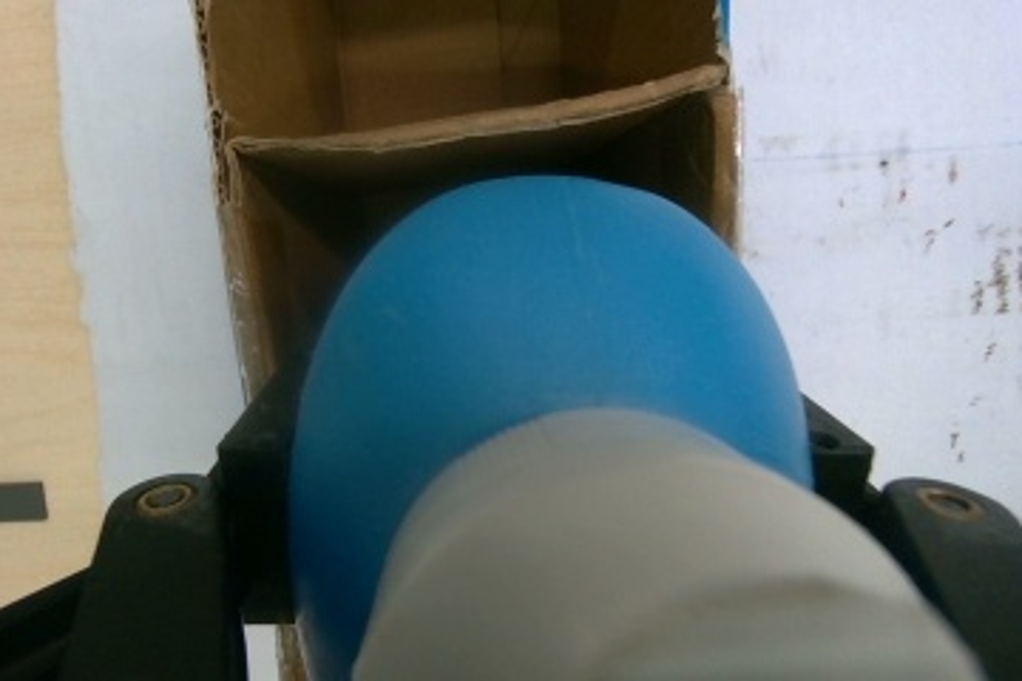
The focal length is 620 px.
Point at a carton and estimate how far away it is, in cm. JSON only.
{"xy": [390, 100], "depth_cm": 27.2}
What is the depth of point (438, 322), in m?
0.08
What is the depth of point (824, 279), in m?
0.28
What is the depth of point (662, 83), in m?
0.12
